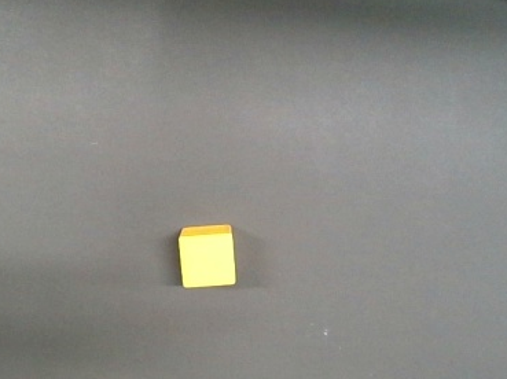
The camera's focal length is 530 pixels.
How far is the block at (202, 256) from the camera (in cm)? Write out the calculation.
Actual size ≈ 5.1 cm
Endpoints: (180, 258), (234, 254)
Size in the image = sqrt((234 - 180)^2 + (258 - 254)^2) = 54 px
Depth = focal length * actual size / size in the image = 530 * 5.1 / 54 = 50.1 cm
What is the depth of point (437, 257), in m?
0.539
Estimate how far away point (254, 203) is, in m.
0.537
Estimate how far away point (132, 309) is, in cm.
56.0
